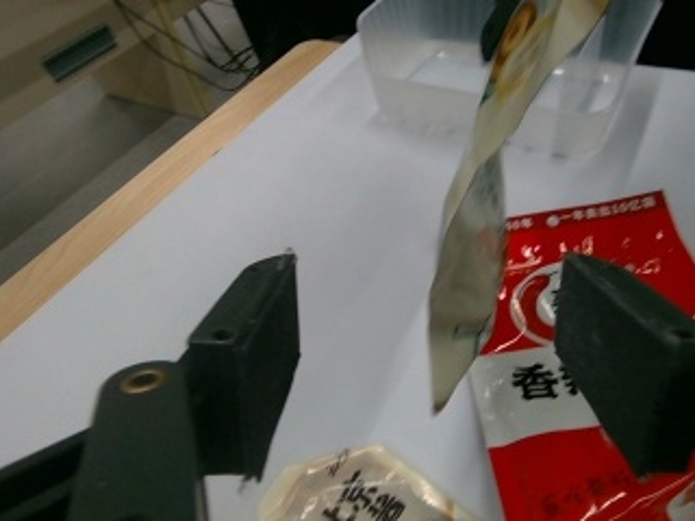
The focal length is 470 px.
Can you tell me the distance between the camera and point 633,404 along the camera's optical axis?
0.071 m

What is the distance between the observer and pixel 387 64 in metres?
0.475

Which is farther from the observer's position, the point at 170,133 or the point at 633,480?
the point at 170,133

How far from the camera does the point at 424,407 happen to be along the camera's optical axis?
0.900ft

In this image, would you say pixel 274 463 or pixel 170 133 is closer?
pixel 274 463

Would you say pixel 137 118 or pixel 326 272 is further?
pixel 137 118

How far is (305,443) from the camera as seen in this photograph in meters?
0.275

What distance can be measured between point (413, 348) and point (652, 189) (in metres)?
0.225

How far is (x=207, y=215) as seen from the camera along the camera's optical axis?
16.60 inches

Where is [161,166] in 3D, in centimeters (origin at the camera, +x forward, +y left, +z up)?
(52.0, 19.8, 10.2)

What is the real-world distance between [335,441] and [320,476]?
0.023 meters

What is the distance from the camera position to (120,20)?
1.385m

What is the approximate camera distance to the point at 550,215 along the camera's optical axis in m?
0.330

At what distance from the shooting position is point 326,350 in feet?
1.023

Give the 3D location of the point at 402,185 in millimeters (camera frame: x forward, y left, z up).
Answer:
(400, -48, 64)

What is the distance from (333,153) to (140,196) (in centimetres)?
20.4

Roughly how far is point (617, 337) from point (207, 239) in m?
0.366
